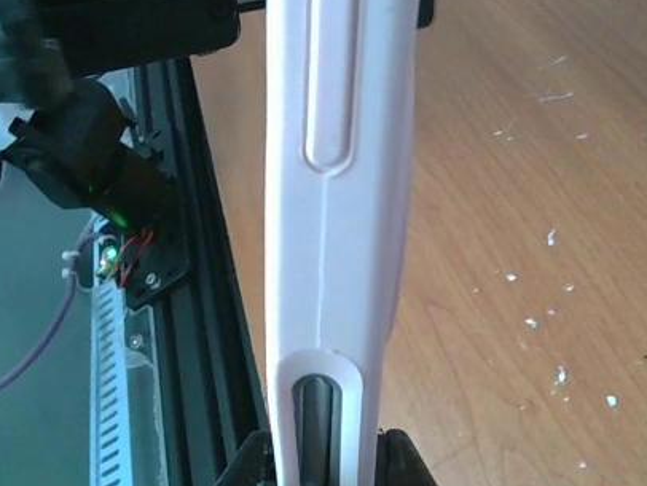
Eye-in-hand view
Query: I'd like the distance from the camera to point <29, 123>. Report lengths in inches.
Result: 17.3 inches
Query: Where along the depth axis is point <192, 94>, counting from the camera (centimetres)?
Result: 64.6 centimetres
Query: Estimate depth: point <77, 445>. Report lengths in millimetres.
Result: 477 millimetres
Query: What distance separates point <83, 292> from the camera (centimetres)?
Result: 56.9 centimetres
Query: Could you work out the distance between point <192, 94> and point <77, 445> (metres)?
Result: 0.357 metres
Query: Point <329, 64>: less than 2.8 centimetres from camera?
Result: no
